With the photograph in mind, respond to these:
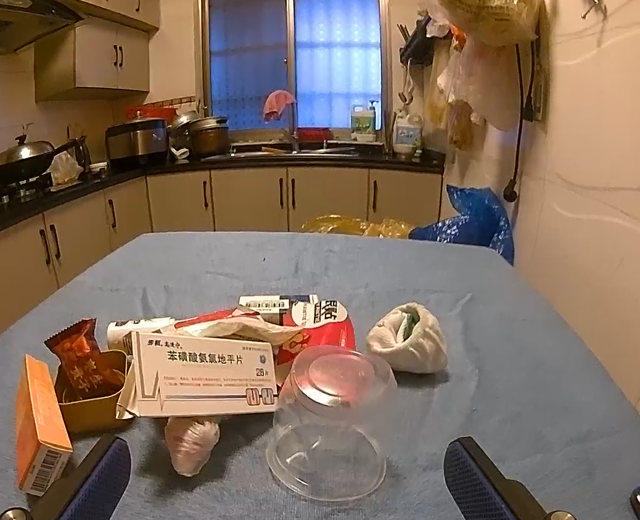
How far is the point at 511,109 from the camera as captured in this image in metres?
0.777

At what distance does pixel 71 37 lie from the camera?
1316mm

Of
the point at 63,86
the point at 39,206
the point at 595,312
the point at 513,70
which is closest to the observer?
the point at 595,312

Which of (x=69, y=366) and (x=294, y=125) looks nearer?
(x=69, y=366)

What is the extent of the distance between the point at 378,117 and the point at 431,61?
589 millimetres

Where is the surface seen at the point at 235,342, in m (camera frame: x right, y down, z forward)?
(-0.057, 0.055, 0.247)

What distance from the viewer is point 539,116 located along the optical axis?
68.4cm

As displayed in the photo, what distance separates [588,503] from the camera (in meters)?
0.164

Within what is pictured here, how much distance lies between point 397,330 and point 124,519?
10.04 inches

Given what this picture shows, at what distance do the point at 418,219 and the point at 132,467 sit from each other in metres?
1.681

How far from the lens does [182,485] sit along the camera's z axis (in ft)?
0.612

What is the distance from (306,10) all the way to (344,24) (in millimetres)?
257

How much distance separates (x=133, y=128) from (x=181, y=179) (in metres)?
0.379

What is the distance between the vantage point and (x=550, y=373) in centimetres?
31.1

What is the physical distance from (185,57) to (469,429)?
2489mm

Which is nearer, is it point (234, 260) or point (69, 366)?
point (69, 366)

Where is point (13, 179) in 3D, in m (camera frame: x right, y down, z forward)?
(-1.199, -0.394, 1.128)

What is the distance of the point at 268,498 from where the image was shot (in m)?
0.184

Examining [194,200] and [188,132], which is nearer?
[194,200]

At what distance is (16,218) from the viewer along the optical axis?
91.6cm

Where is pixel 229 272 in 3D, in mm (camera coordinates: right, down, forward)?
(-128, 17, 522)

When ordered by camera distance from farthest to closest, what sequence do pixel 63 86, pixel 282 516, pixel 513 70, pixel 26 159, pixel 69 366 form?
pixel 63 86 → pixel 26 159 → pixel 513 70 → pixel 69 366 → pixel 282 516

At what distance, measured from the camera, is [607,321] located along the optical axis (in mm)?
452
